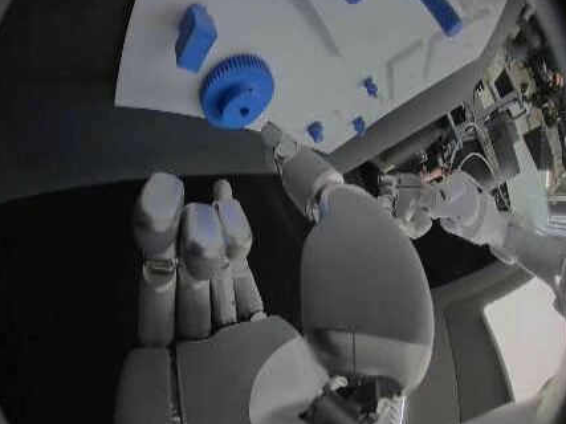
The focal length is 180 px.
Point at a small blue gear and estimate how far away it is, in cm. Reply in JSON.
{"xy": [239, 89], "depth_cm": 11.3}
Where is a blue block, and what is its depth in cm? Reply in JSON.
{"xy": [198, 33], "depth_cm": 6.0}
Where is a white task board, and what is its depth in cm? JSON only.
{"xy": [325, 66], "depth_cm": 14.1}
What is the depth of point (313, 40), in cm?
11.0
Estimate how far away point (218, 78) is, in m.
0.104
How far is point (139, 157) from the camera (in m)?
0.158
